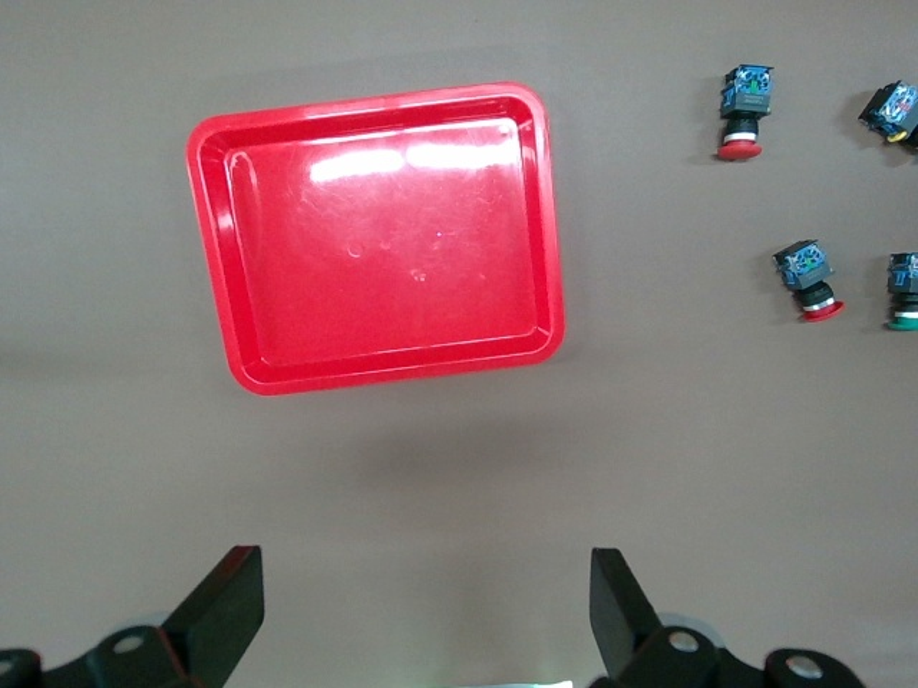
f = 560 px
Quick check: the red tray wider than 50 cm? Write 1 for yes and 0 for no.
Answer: 0
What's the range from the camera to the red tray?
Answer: 54.9 cm
